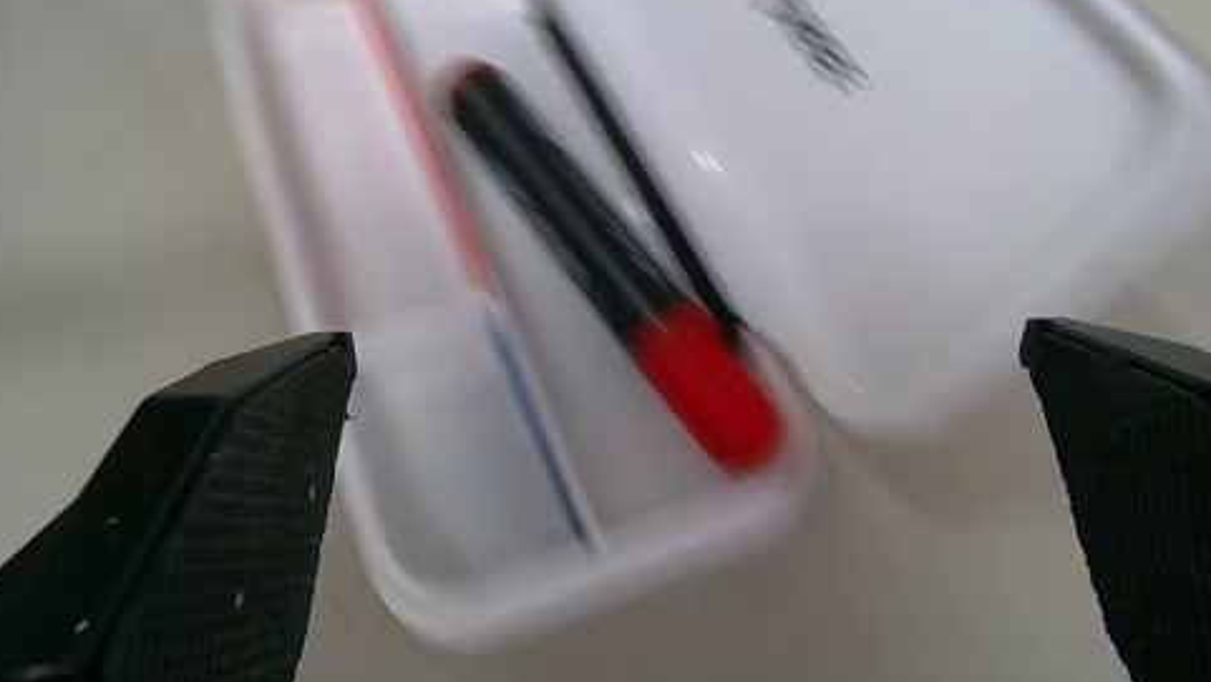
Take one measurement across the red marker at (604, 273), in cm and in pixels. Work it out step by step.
True span ~ 1.6 cm
Opposite edges: (581, 291), (641, 246)
Span in pixels = sqrt((641 - 581)**2 + (291 - 246)**2) = 75 px
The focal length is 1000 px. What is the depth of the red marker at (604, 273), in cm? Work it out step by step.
Distance from the camera = focal length * true span / span in pixels = 1000 * 1.6 / 75 = 21.3 cm
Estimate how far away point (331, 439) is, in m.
0.095
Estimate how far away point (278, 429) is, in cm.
8.0
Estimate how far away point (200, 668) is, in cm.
6.5
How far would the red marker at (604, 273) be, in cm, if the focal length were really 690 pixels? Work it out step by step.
Distance from the camera = focal length * true span / span in pixels = 690 * 1.6 / 75 = 14.7 cm
